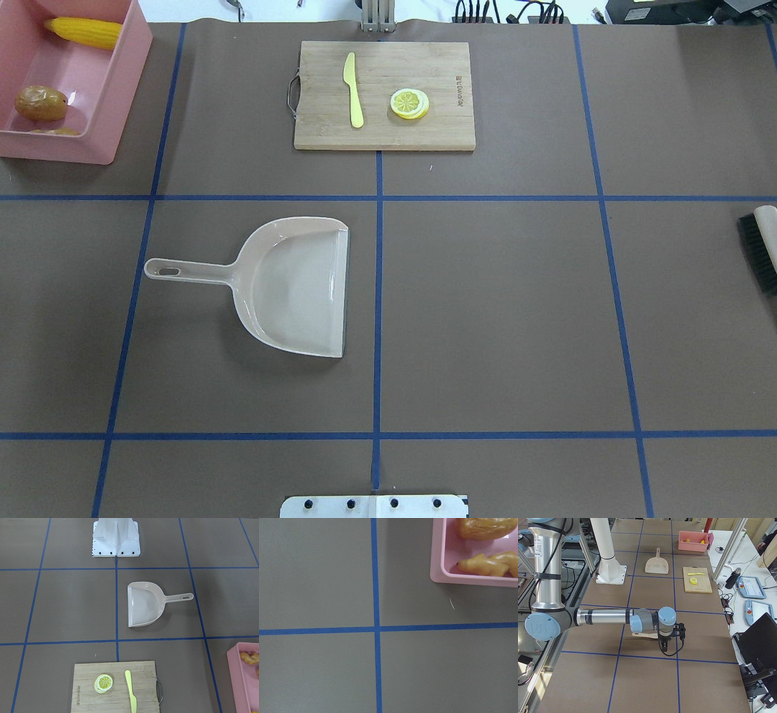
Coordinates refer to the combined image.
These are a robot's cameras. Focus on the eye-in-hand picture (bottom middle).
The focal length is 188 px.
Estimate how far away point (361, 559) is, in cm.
33.8
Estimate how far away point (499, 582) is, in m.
0.268
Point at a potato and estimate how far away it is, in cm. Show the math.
Location: (483, 527)
Edges: (456, 529), (514, 529)
Size in pixels = 514 − 456 = 58 px
Physical size ≈ 8.9 cm
Depth = focal length × physical size / size in pixels = 188 × 8.9 / 58 = 28.8 cm
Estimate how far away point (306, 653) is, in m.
0.342
